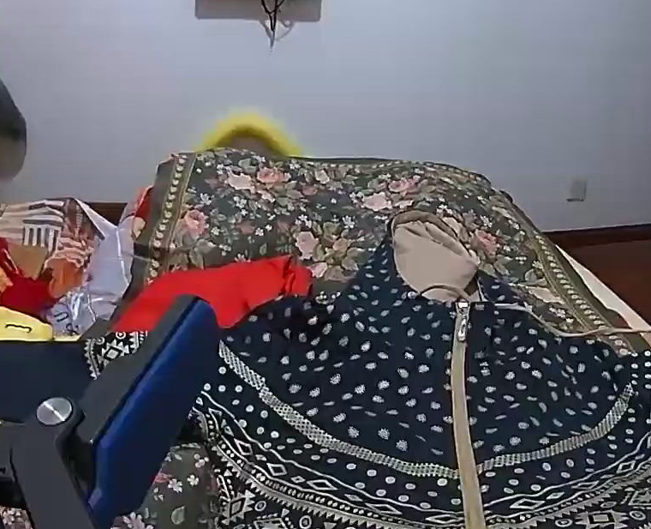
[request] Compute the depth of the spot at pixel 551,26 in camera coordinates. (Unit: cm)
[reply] 158.2 centimetres
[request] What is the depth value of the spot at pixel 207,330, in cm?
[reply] 12.5 centimetres
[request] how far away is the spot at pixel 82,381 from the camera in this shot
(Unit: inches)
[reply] 21.3 inches
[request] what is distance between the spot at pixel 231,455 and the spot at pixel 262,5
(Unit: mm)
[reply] 1437 millimetres
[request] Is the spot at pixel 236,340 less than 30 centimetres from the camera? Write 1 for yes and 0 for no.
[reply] 0
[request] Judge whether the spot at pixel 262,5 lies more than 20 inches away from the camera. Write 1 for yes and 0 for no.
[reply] 1
